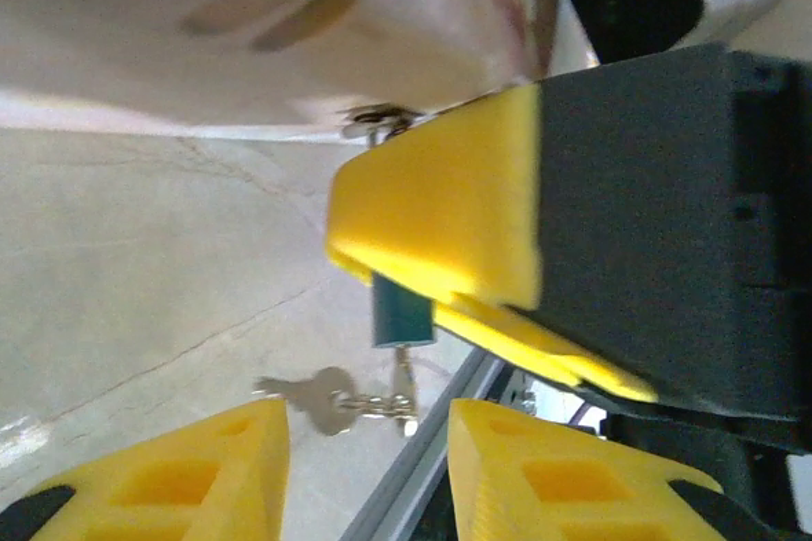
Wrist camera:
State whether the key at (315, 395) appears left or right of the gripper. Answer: left
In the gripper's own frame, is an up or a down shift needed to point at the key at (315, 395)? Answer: down
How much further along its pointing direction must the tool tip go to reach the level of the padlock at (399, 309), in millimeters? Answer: about 16 mm
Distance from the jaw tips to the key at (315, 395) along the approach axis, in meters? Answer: about 0.072 m
